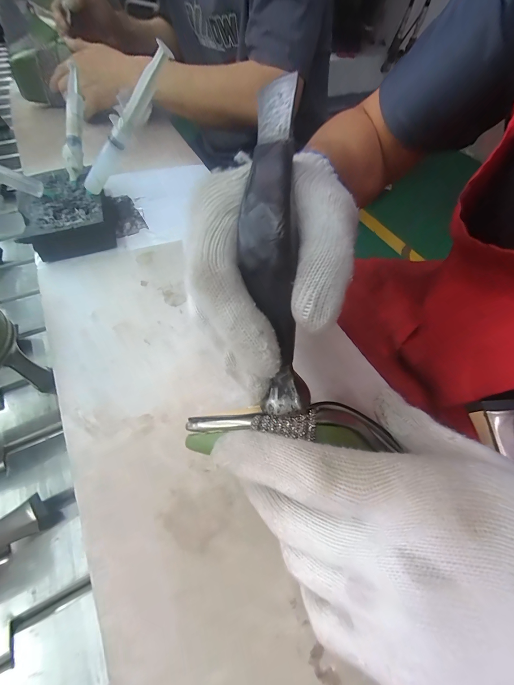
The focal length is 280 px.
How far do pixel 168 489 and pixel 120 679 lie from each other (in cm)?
8.8

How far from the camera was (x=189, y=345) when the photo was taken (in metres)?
0.252

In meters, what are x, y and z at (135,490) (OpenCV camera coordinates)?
(-0.083, 0.101, 0.188)

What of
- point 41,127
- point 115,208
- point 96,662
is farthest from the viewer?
point 41,127

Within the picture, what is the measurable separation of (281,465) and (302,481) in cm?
1.1

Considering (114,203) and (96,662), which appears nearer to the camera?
(96,662)

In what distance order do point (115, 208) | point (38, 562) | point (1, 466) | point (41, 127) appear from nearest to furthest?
point (38, 562)
point (1, 466)
point (115, 208)
point (41, 127)

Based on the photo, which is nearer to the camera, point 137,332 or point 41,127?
point 137,332

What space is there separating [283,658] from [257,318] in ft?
0.604

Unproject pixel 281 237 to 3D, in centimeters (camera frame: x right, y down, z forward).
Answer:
(1.0, -4.2, 11.0)

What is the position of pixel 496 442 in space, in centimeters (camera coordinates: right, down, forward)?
(14.4, 6.0, 16.5)

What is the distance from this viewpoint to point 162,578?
16.3 cm

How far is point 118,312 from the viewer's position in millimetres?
269

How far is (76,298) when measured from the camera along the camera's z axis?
272 mm

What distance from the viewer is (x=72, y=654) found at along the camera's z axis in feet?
0.593

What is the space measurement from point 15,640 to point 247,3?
796mm

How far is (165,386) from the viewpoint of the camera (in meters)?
0.229

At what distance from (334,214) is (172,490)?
19.6 cm

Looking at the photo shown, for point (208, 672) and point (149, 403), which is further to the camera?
point (149, 403)

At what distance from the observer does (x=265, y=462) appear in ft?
0.395

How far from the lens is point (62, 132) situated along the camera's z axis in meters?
0.517

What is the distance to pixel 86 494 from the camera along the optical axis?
0.186 m

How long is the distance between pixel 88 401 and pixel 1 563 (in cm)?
13.4
